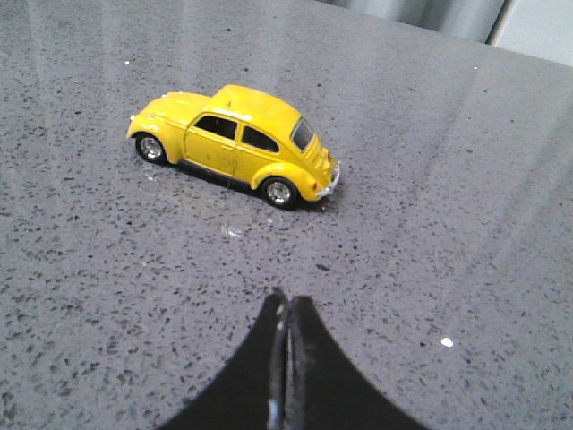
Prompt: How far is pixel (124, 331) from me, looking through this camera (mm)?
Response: 148

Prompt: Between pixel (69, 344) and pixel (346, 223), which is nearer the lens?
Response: pixel (69, 344)

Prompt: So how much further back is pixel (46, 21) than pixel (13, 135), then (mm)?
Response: 122

